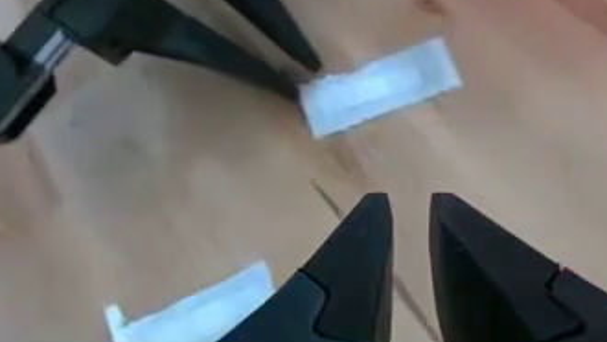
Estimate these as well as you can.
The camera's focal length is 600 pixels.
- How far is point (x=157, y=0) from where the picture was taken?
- 213 millimetres.
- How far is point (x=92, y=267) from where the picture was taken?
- 248 millimetres.
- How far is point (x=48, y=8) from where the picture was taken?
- 205 millimetres.
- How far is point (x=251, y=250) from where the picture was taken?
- 228 millimetres.
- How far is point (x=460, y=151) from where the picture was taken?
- 214 millimetres.
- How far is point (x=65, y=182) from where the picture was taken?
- 269 millimetres.
